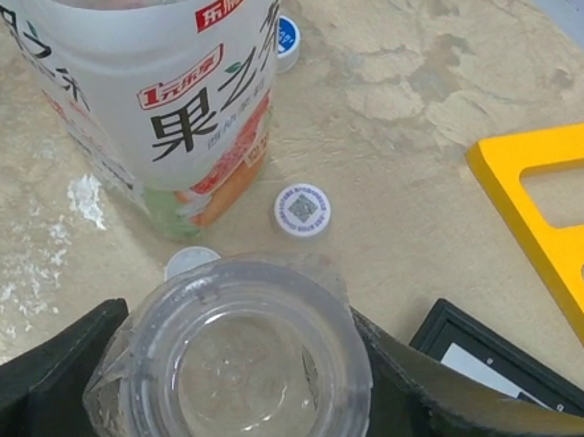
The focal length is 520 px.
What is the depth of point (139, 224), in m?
0.278
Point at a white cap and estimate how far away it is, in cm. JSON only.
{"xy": [303, 208], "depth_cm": 26.6}
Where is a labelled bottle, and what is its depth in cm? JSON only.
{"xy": [154, 82], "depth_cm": 12.9}
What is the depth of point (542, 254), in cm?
25.8
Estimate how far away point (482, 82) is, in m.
0.297
